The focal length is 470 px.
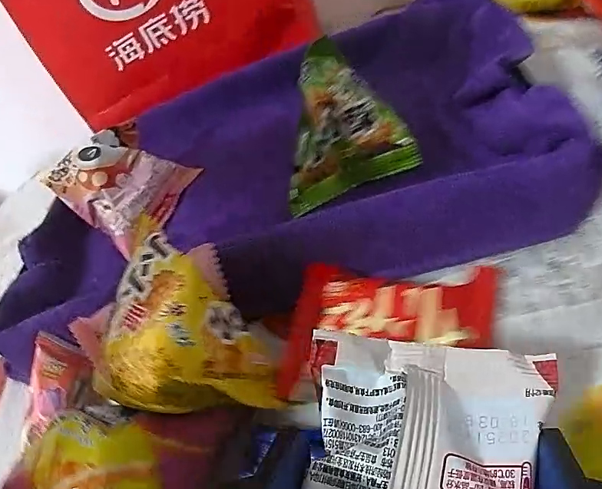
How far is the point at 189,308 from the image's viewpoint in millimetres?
138

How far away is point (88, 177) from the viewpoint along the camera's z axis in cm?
27.2

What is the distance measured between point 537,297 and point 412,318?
0.048 metres

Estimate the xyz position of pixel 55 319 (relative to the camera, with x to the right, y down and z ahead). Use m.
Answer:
(-0.128, 0.032, 0.218)

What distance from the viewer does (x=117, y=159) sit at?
11.09 inches

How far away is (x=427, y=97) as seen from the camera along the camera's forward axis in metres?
0.257

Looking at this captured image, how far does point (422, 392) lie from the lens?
111 mm

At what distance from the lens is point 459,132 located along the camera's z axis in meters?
0.217

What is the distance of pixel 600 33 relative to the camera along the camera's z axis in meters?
0.269

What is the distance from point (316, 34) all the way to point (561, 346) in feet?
1.122

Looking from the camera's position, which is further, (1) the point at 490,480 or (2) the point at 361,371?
(2) the point at 361,371

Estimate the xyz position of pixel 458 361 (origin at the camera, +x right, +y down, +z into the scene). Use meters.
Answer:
(0.040, 0.030, 0.113)

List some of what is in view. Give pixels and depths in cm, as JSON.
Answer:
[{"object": "green packet", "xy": [342, 133], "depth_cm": 21.8}, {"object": "pink packet", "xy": [120, 179], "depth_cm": 27.9}, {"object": "white snack packet", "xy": [434, 486], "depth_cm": 9.6}, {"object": "tray", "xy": [465, 117], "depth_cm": 21.9}]

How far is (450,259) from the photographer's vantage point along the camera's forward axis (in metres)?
0.173

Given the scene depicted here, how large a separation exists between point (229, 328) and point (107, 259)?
18.2cm

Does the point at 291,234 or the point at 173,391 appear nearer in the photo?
the point at 173,391

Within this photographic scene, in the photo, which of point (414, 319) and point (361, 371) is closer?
point (361, 371)

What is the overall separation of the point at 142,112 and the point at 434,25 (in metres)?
0.237
